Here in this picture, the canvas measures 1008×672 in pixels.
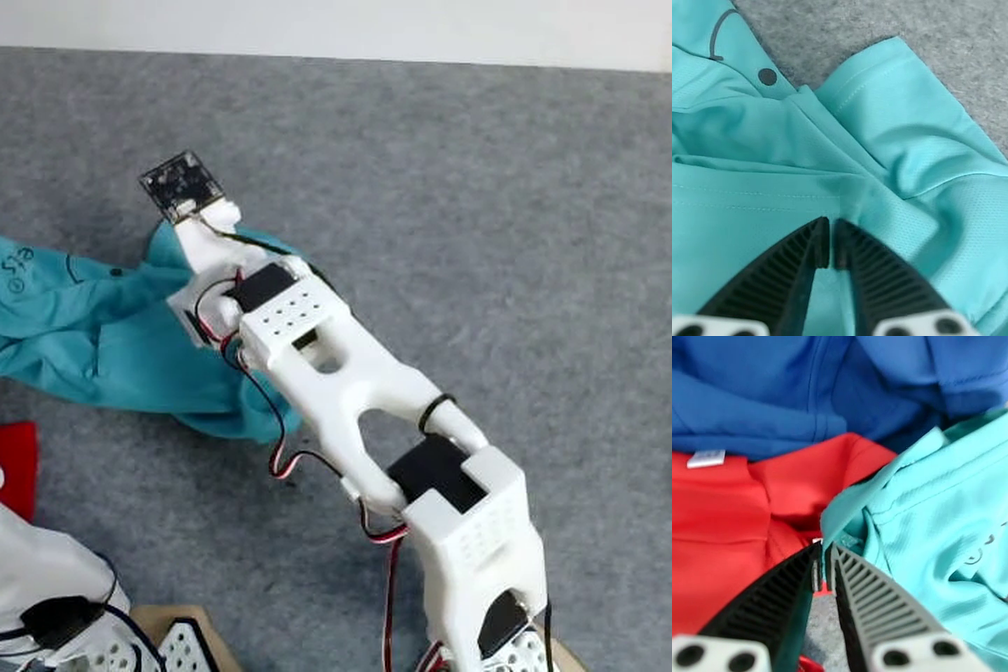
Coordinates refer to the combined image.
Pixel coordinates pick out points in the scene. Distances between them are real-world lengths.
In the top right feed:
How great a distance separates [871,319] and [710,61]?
0.137 meters

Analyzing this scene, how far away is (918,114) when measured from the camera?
0.494 feet

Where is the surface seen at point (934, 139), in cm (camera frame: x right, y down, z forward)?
(4.4, -1.3, 14.2)

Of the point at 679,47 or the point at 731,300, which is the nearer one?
the point at 731,300

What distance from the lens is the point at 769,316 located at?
0.267 ft

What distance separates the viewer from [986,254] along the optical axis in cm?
12.5

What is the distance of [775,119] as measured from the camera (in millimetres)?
149

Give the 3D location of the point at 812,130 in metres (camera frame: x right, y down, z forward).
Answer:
(-0.012, -0.017, 0.144)

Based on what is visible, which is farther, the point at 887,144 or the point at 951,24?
the point at 951,24

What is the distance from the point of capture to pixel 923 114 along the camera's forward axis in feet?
0.494

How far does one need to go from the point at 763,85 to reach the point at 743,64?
0.047ft

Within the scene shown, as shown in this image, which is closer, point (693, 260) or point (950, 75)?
point (693, 260)

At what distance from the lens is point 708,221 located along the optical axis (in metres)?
0.141

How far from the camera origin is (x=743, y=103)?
0.495ft

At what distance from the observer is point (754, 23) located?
0.186m

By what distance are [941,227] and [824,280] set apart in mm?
53

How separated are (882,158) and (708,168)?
0.254 feet

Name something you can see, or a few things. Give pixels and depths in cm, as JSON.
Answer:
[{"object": "teal shirt", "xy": [918, 140], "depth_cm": 14.2}]
